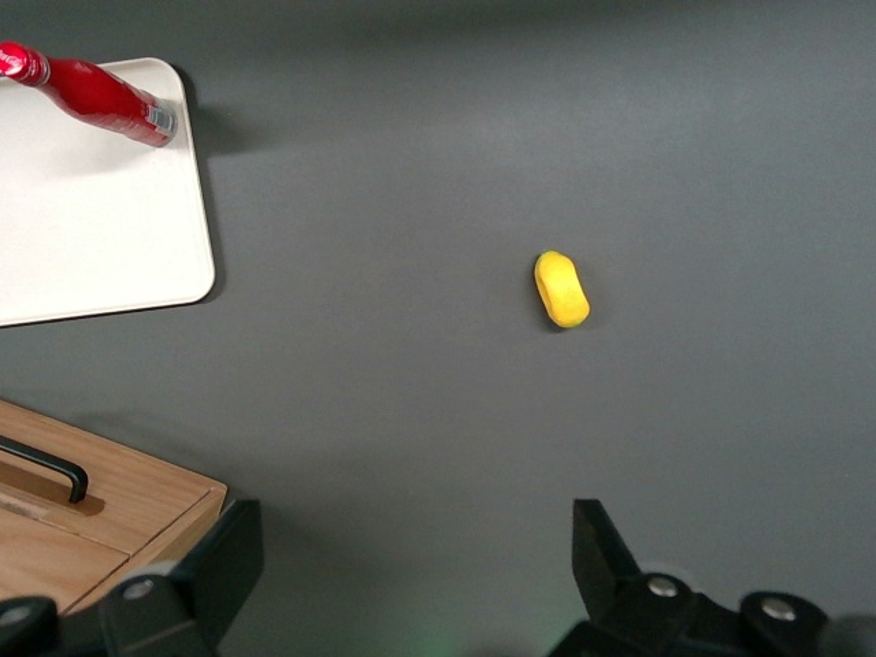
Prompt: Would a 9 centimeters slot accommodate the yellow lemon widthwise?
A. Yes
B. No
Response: A. Yes

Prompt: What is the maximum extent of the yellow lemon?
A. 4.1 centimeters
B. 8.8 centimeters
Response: B. 8.8 centimeters

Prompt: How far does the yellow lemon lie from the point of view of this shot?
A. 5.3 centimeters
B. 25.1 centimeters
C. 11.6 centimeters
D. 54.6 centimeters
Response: D. 54.6 centimeters

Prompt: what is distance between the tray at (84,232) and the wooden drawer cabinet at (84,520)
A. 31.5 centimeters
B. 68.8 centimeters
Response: A. 31.5 centimeters

